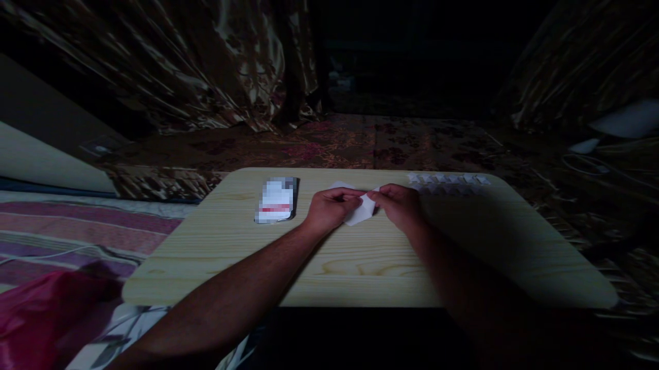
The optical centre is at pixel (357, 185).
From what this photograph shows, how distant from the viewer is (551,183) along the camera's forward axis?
78.4cm

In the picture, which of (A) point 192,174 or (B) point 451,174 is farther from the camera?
(A) point 192,174

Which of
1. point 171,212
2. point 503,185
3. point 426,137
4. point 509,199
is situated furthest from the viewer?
point 426,137

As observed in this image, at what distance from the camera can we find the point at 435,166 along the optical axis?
81.4 centimetres

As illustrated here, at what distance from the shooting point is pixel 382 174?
0.475 metres

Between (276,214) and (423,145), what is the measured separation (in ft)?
3.064

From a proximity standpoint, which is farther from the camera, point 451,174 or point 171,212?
point 171,212

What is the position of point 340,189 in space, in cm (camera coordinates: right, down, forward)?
(-3.0, 0.9, 29.3)

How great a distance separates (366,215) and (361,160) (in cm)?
57.7

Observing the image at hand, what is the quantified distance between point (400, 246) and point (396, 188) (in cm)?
14.9

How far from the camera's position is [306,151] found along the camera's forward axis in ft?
2.867

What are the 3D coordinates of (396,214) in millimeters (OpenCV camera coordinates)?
(64, 61, 268)

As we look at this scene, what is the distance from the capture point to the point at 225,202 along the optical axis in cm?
38.7

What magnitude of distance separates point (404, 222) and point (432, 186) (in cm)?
22.9

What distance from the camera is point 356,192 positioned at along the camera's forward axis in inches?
11.91

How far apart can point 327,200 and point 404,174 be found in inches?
11.12

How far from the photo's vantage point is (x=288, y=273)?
0.796 feet

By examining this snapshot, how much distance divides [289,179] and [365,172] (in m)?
0.216

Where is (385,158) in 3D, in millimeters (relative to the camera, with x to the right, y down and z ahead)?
(151, -194, 859)

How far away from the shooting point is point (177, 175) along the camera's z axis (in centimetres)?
77.3

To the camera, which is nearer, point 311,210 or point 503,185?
point 311,210

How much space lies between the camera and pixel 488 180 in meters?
0.475

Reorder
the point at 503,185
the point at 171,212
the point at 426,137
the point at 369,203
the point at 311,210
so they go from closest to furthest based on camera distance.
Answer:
the point at 311,210 → the point at 369,203 → the point at 503,185 → the point at 171,212 → the point at 426,137
